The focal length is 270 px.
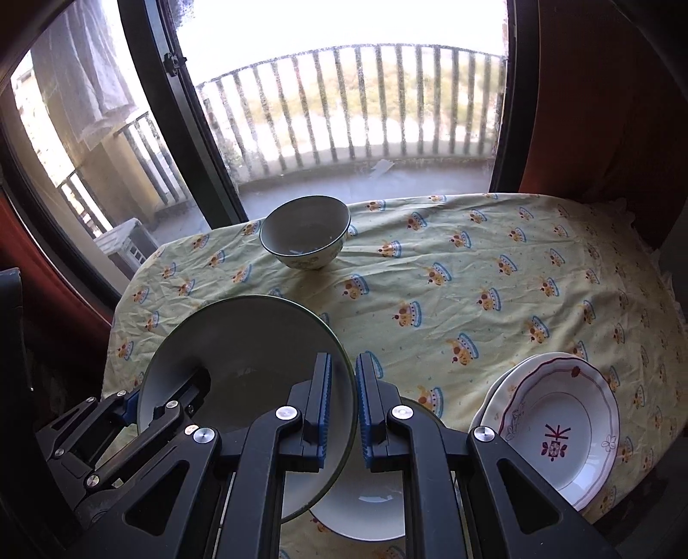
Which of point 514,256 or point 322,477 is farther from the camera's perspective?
point 514,256

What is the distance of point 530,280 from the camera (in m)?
0.325

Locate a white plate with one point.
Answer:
[365, 507]

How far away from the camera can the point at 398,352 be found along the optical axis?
0.980 feet

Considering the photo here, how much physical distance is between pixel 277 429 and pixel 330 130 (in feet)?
2.052

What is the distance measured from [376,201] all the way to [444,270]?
19.6cm

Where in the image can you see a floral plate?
(559, 425)

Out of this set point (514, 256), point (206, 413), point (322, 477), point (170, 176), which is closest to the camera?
point (322, 477)

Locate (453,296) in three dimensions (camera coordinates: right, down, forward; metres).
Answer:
(0.147, 0.002, 0.330)

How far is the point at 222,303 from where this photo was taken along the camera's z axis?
0.460 ft

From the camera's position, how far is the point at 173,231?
186.9cm

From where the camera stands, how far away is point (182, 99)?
366 mm

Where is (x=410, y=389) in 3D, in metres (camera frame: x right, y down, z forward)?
(0.075, 0.104, 0.271)

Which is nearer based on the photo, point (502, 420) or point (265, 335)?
point (265, 335)

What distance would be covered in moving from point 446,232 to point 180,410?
418mm

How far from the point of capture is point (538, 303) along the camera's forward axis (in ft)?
0.992

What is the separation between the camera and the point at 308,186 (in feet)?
2.134

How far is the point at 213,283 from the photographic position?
15.78 inches

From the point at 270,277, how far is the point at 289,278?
3.0cm
